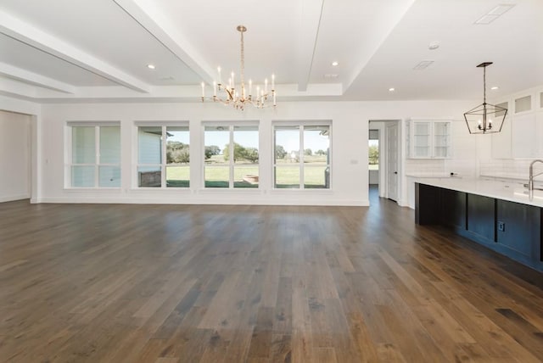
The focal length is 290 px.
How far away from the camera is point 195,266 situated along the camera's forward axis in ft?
10.5

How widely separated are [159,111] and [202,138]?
138 cm

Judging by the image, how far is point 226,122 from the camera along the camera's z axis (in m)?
8.02

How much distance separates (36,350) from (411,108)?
8.22 m

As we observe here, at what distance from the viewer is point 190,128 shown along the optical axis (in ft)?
26.0

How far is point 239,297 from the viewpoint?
247 cm

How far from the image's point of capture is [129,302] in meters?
2.38

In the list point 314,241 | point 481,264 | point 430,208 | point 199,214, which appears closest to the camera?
point 481,264

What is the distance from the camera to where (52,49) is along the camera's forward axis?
4.50 meters

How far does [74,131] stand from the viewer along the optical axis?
329 inches

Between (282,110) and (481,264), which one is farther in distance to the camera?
(282,110)

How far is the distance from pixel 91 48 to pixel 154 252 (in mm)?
3713

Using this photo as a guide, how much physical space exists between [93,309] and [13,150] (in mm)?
9573

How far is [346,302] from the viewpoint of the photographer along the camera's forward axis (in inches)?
93.2

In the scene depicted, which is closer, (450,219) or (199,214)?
(450,219)

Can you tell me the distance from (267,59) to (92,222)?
456cm

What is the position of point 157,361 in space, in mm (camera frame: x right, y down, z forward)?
(-663, 1047, 1662)

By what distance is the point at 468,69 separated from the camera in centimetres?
502

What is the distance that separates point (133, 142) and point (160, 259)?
18.4 feet

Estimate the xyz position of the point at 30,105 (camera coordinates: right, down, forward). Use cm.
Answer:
(-651, -205, 771)

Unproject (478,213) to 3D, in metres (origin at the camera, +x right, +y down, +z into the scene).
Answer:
(2.81, 0.43, 3.90)

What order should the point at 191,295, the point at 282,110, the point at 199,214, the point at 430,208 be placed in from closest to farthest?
the point at 191,295 < the point at 430,208 < the point at 199,214 < the point at 282,110

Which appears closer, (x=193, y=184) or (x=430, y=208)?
(x=430, y=208)
